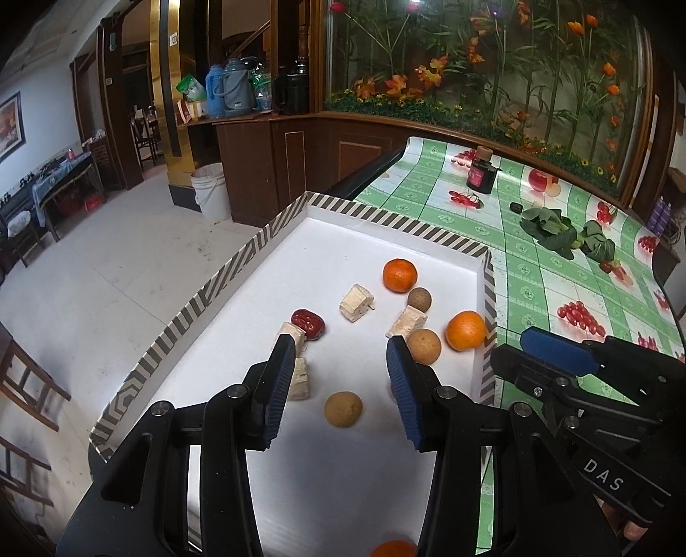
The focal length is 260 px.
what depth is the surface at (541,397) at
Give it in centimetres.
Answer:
8.8 centimetres.
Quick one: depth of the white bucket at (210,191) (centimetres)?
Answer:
157.0 centimetres.
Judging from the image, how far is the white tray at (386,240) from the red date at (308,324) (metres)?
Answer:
0.150 metres.
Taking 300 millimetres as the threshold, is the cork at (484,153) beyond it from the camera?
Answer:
Yes.
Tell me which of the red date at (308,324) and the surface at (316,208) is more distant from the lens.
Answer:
The surface at (316,208).
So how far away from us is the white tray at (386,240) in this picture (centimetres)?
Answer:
29.7 centimetres.
